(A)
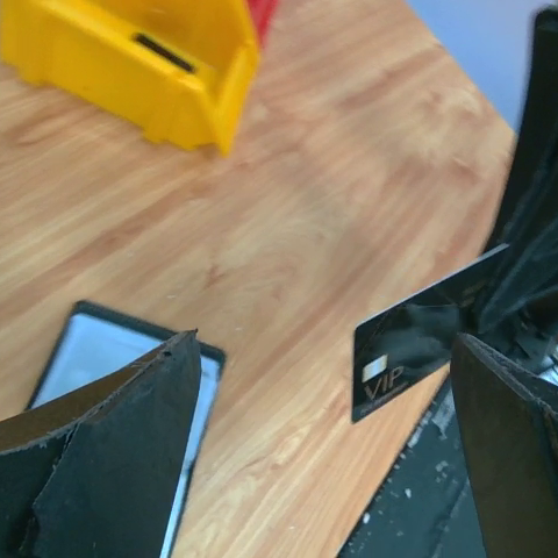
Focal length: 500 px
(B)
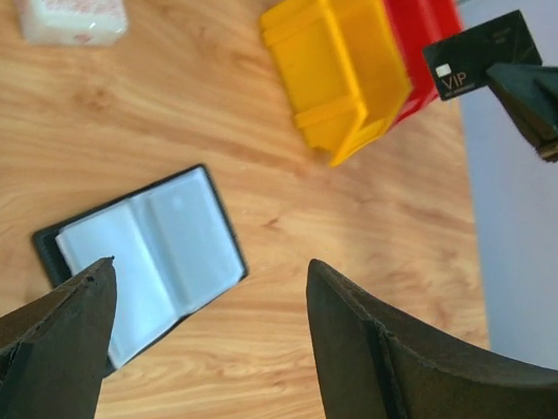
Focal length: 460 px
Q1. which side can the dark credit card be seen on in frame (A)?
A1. right

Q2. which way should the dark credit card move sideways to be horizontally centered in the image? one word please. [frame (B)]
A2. left

